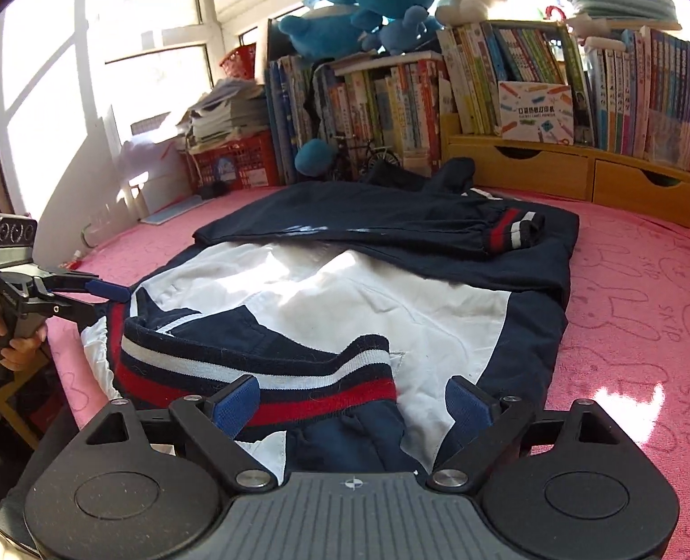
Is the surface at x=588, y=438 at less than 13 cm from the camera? yes
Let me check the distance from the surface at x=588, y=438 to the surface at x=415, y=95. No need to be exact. Measured point to point, the surface at x=588, y=438 and the surface at x=415, y=95 are 60 cm apart.
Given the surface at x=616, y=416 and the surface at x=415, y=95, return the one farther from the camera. Of the surface at x=616, y=416 and the surface at x=415, y=95, the more distant from the viewpoint is the surface at x=415, y=95.
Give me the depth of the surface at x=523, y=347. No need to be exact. The z-distance from the camera to the surface at x=523, y=347 is 18 cm.
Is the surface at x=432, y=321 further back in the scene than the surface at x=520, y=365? yes
